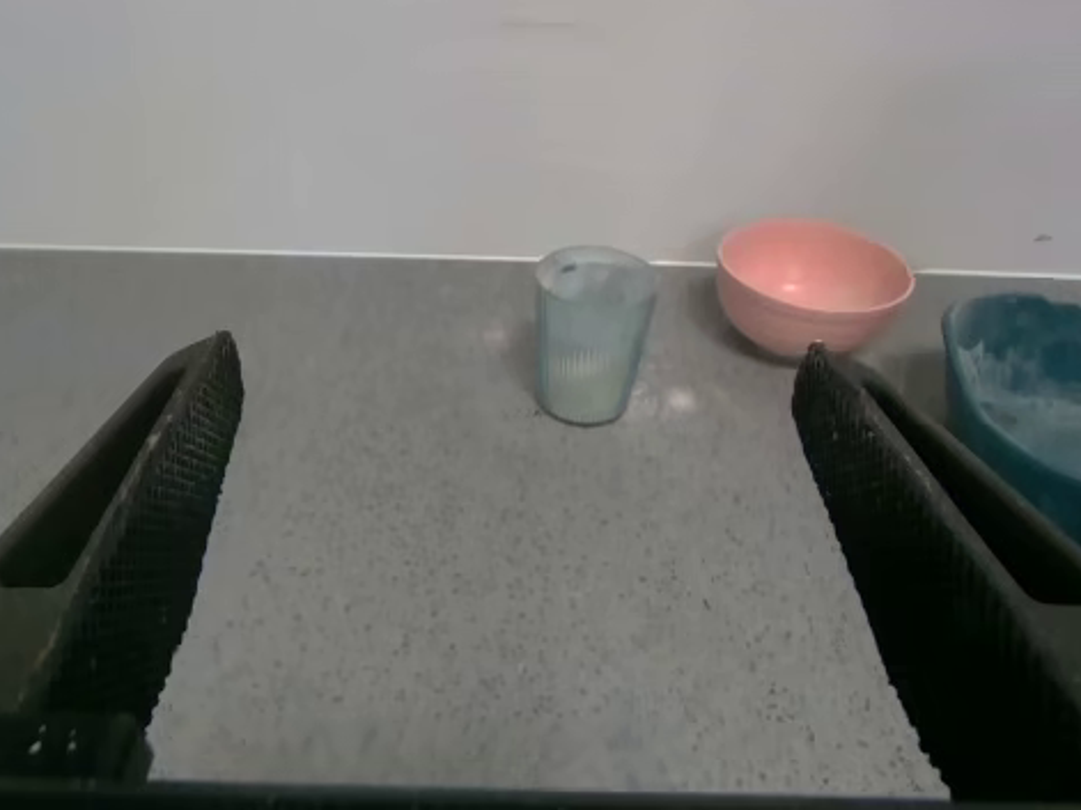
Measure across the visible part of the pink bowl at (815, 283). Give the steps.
Physical size ≈ 14.3 cm
Opposite edges: (717, 287), (912, 287)
Size in pixels = 912 − 717 = 195 px
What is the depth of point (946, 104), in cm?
62.2
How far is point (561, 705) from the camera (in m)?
0.378
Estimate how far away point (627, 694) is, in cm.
38.3
